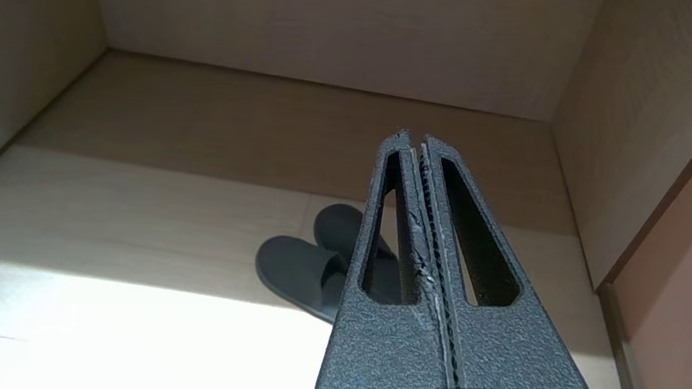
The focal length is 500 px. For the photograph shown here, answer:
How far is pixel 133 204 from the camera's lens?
96.4 centimetres

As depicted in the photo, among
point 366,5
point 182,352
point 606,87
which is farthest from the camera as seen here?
point 366,5

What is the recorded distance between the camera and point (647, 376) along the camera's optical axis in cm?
73.5

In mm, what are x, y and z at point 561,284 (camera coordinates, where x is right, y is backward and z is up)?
(398, -906, -166)

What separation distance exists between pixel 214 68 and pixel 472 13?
25.75 inches

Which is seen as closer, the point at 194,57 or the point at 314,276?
the point at 314,276

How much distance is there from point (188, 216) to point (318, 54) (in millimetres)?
516

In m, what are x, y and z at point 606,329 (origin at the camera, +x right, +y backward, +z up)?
(0.452, -0.849, -0.234)

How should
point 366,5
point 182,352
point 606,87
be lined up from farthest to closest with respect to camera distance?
1. point 366,5
2. point 606,87
3. point 182,352

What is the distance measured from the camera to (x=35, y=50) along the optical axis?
1.046m

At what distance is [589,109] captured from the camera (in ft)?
3.347

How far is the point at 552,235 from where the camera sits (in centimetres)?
98.4

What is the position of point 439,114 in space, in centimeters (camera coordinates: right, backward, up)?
(23.4, -122.7, 20.0)

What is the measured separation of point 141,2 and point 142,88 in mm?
206

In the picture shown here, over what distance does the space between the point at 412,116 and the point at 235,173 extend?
1.471 feet

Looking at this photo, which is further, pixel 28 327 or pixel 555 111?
pixel 555 111

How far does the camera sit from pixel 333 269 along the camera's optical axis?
828mm

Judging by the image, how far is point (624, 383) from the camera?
30.43 inches

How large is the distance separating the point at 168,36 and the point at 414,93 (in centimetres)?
62.8

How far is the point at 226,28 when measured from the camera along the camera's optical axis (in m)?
1.212

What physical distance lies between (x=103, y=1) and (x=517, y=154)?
3.454ft

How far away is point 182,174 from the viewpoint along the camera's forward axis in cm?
102.7

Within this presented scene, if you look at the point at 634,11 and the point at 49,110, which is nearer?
the point at 634,11
